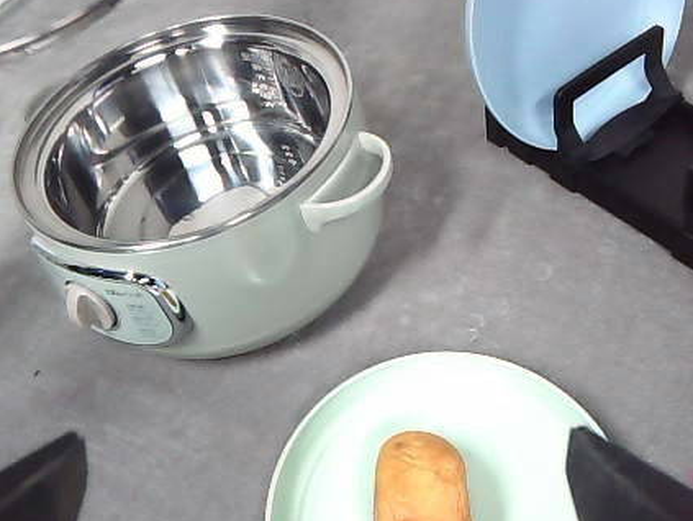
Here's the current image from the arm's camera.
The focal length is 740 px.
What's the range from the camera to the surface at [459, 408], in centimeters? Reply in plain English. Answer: The surface at [459, 408] is at a depth of 46.4 centimeters.
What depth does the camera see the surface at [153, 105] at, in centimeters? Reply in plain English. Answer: The surface at [153, 105] is at a depth of 58.4 centimeters.
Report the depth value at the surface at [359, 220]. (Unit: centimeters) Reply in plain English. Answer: The distance from the camera to the surface at [359, 220] is 48.0 centimeters.
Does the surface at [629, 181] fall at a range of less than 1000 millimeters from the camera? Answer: Yes.
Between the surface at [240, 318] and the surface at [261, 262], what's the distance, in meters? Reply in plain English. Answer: Between the surface at [240, 318] and the surface at [261, 262], the distance is 0.046 meters.
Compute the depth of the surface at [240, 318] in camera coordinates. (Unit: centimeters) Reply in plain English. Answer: Looking through the camera, the surface at [240, 318] is about 47.2 centimeters away.
